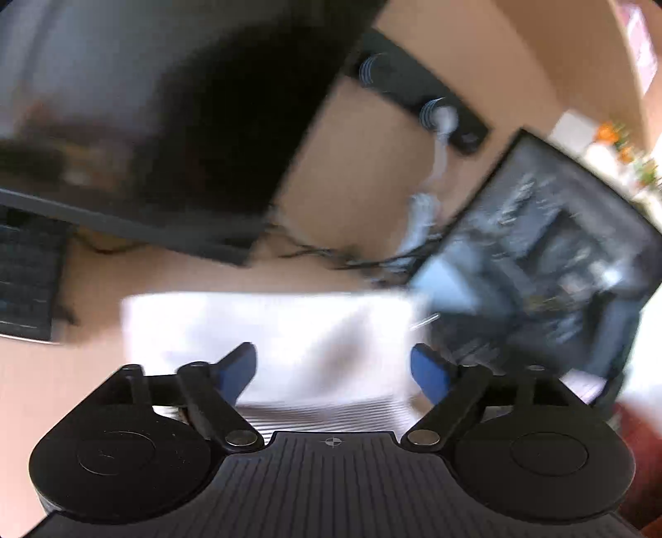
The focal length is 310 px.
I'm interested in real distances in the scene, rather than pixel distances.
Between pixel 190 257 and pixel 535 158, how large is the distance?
0.540m

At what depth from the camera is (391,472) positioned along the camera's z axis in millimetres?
50

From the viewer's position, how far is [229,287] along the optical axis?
1.223ft

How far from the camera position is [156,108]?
17.7 centimetres

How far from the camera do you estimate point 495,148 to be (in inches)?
20.18

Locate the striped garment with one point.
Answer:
(269, 331)

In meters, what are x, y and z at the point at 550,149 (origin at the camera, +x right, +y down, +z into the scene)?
(0.347, -0.195, 0.371)

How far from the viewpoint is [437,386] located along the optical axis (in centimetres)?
10.5

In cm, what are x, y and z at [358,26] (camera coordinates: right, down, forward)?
(2.1, -19.6, 18.8)

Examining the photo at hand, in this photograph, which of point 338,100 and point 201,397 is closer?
point 201,397

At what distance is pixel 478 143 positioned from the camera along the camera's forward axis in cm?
49.4

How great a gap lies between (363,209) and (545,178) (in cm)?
32.0

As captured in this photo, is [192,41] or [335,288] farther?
[335,288]

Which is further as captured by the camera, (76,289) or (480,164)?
(480,164)

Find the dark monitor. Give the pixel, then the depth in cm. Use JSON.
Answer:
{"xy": [166, 104], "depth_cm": 17.8}

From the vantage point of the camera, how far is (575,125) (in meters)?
0.483

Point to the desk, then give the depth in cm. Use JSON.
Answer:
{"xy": [186, 273], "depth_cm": 34.8}

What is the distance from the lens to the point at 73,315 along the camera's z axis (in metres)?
0.216

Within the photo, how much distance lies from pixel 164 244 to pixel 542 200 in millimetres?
501

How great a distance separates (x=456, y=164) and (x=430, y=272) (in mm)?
215
